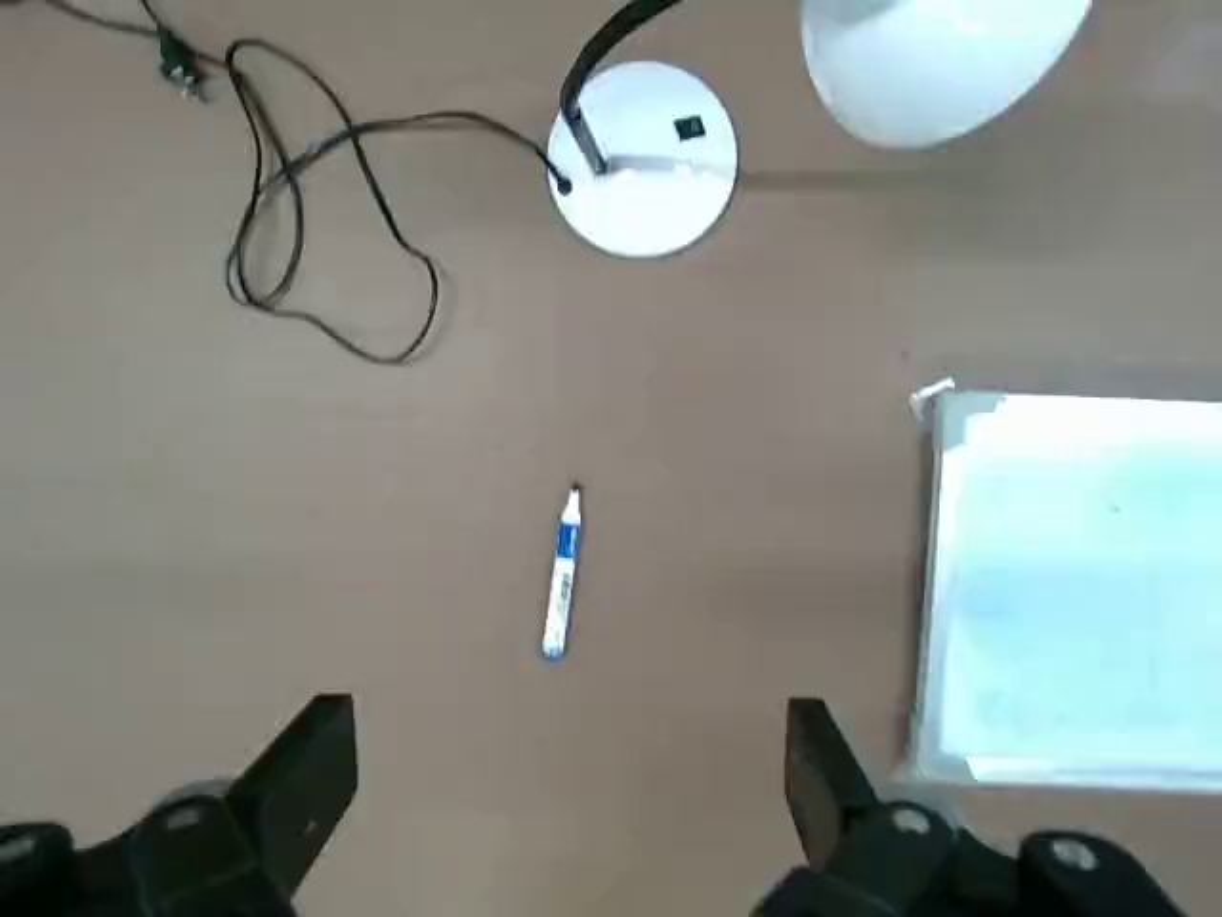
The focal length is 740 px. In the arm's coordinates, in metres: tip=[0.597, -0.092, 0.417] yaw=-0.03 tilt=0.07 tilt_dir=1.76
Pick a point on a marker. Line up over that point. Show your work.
Marker: pixel (569, 520)
Where the gripper would land: (621, 505)
Offset right in the picture ≈ -0.039 m
Offset up in the picture ≈ -0.010 m
Picture right, in the arm's axes = (cos(yaw), sin(yaw)) = (cos(-0.03), sin(-0.03)) = (1.000, -0.030)
Picture up, in the arm's axes = (-sin(yaw), cos(yaw)) = (0.030, 1.000)
Move = offset right · picture right + offset up · picture up = -0.039 · (1.000, -0.030) + (-0.010) · (0.030, 1.000) = (-0.039, -0.009) m
Goal = tip + move = (0.597, -0.092) + (-0.039, -0.009) = (0.558, -0.101) m
Distance to move = √((-0.039)² + (-0.009)²) = 0.040 m
Already lined up (within 0.02 m)? 0.040 ≥ 0.02, so no
